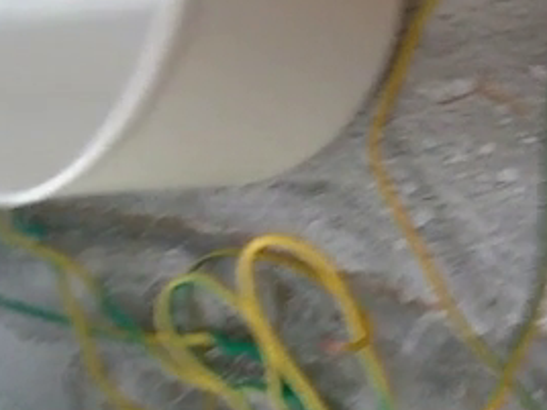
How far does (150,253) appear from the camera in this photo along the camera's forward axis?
0.24m

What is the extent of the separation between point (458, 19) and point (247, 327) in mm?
98

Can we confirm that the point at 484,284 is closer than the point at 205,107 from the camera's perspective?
No

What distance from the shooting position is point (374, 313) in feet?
0.62

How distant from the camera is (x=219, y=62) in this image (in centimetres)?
13.4

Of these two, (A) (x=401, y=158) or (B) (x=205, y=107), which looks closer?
(B) (x=205, y=107)

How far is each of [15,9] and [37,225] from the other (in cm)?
7.8

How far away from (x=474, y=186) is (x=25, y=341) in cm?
18.2

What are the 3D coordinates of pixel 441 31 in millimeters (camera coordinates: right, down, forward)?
(38, -40, 178)

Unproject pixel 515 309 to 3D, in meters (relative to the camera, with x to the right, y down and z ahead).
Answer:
(0.051, 0.022, 0.165)

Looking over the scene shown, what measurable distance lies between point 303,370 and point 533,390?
0.06m

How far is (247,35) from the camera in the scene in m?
0.14

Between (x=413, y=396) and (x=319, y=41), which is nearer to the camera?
(x=319, y=41)

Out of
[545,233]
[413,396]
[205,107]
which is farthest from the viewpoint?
[413,396]

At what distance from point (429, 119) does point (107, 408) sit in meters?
0.14

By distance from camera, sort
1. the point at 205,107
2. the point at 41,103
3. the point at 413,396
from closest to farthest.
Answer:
the point at 205,107
the point at 413,396
the point at 41,103

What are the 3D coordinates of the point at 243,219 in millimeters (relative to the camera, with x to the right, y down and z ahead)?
(-8, 4, 219)

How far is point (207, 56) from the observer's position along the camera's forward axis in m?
0.13

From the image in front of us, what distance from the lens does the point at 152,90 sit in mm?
127

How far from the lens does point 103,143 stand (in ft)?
0.44

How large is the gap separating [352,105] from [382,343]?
0.185 feet

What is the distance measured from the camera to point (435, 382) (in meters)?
0.18

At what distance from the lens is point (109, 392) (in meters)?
0.26
